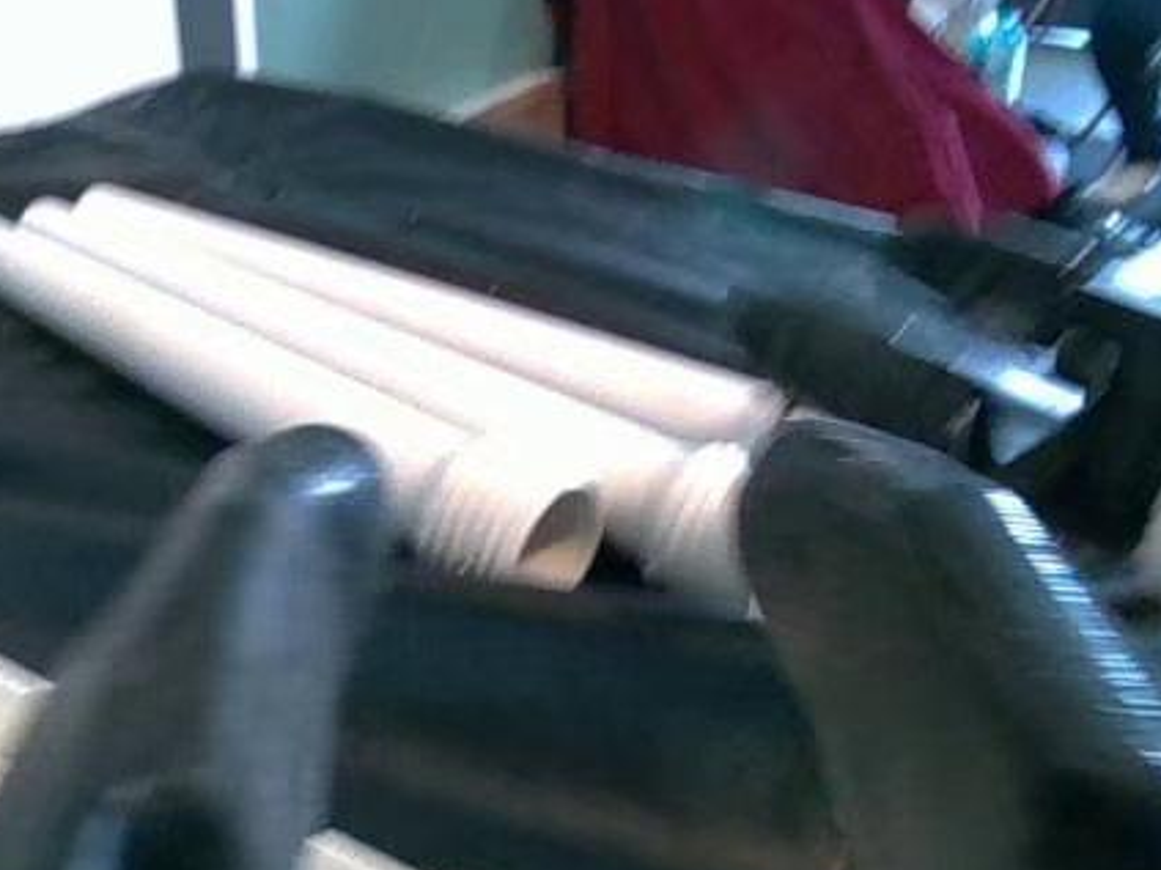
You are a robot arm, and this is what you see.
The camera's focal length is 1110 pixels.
The round corner socket at pixel <509, 511> is at a depth of 336 millimetres.
The true width of the round corner socket at pixel <509, 511> is 56 millimetres.
